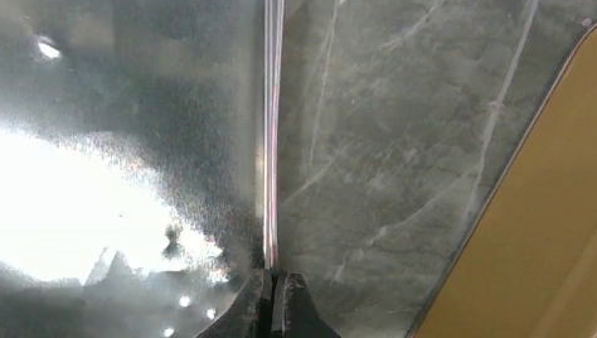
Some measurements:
What is the depth value of pixel (509, 240) (millimeters)?
=> Roughly 130 millimetres
Work out how far pixel (511, 194) is from the camera's viewpoint. Report lengths in millimeters.
=> Roughly 138 millimetres
What's the z-distance of pixel (3, 20) from the camera (millimeters)?
=> Roughly 133 millimetres
As seen in the photo, which lies farther from the camera: pixel (573, 314) or pixel (426, 238)?
=> Pixel (426, 238)
